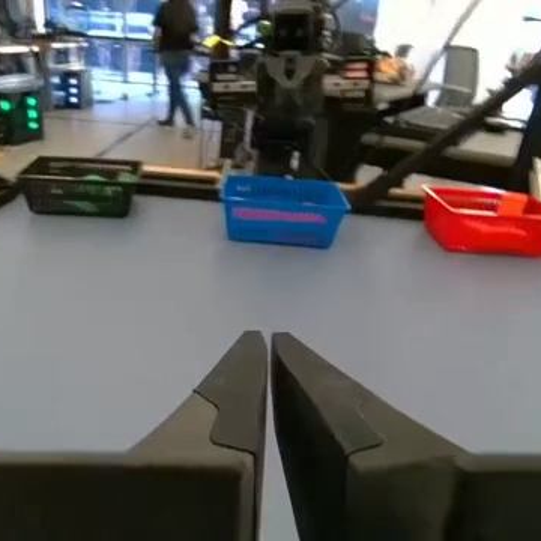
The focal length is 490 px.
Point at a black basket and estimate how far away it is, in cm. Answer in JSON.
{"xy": [84, 187], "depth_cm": 61.8}
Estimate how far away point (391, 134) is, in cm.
96.0
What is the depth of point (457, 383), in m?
0.369
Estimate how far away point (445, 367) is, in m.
0.389
